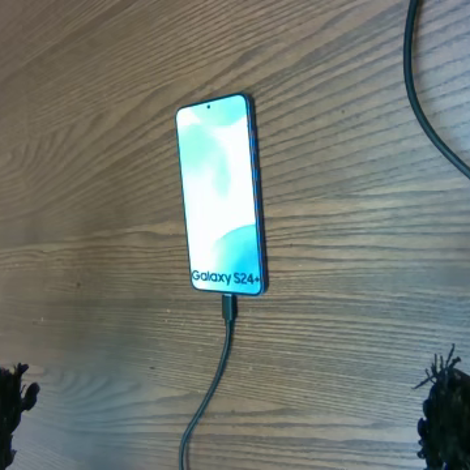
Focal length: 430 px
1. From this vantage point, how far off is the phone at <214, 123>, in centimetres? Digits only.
34.4
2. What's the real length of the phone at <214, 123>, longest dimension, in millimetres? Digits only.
158
